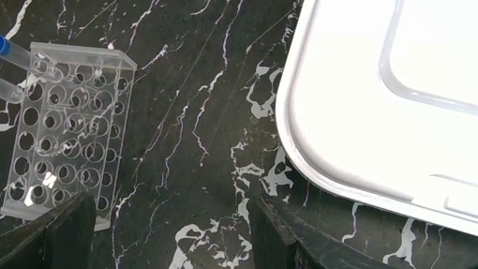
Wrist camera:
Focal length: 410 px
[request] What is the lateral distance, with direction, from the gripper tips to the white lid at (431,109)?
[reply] right: 8.9 centimeters
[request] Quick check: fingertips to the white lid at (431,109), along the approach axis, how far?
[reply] ~1.5 centimeters
